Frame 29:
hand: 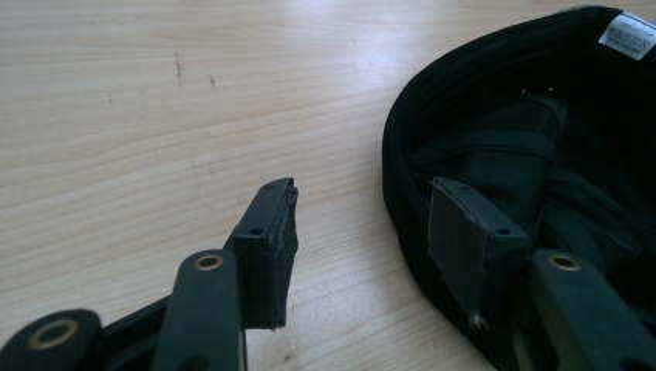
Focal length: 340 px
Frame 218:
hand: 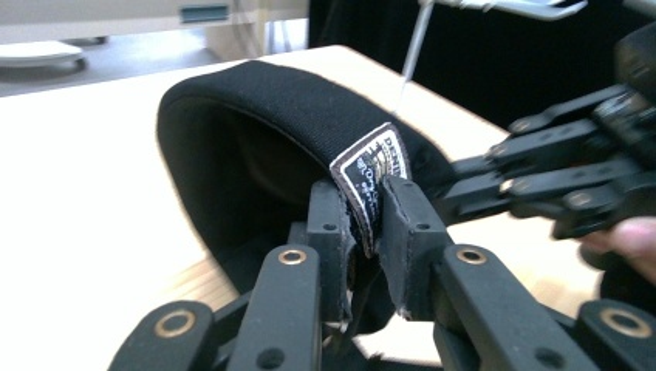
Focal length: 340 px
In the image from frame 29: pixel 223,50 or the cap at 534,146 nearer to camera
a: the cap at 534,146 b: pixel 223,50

a

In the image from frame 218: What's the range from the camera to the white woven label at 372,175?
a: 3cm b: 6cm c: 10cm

c

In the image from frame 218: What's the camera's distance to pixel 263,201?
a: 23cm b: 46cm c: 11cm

a

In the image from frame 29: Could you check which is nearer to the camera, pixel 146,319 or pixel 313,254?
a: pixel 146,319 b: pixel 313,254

a

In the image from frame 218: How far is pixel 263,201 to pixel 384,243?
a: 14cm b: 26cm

a

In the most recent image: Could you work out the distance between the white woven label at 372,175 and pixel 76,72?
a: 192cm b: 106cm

a

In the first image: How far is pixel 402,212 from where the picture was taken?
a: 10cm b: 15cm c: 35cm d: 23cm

b

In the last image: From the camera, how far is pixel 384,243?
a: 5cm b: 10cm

b

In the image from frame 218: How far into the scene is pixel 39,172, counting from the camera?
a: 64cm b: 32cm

b

